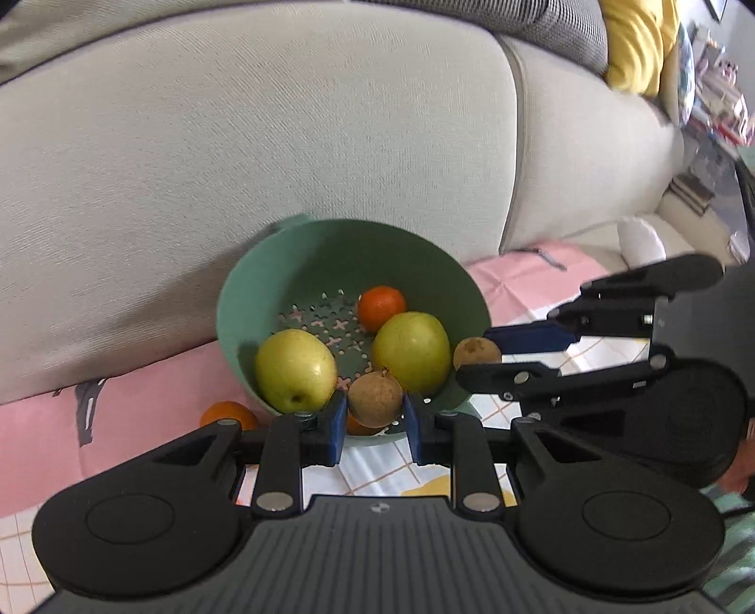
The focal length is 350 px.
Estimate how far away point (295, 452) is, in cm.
8.2
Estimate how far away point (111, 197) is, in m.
0.200
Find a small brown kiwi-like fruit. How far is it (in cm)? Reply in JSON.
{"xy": [376, 399], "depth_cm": 14.5}
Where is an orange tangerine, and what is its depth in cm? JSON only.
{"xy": [381, 307], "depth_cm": 29.7}
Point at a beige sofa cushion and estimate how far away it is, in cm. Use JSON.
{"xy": [282, 141], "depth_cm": 25.5}
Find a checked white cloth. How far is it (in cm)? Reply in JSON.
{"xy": [377, 467], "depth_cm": 24.4}
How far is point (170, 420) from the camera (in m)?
0.239
